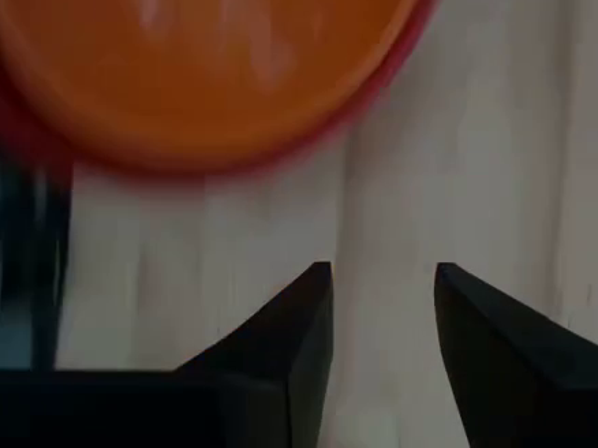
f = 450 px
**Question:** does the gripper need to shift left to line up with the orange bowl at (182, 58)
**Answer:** Yep.

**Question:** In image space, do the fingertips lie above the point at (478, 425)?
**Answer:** Yep.

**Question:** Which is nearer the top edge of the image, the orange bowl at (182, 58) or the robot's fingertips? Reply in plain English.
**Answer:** The orange bowl at (182, 58) is nearer the top of the image than the robot's fingertips.

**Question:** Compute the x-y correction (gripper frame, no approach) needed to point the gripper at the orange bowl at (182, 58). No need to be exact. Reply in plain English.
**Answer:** The sideways and vertical offset from the gripper's axis to the orange bowl at (182, 58) is 9 centimeters left and 5 centimeters up.

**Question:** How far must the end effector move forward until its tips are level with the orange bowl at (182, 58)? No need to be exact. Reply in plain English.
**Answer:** The forward distance from the fingertips along the gripper's pointing direction to the orange bowl at (182, 58) is 15 centimeters.

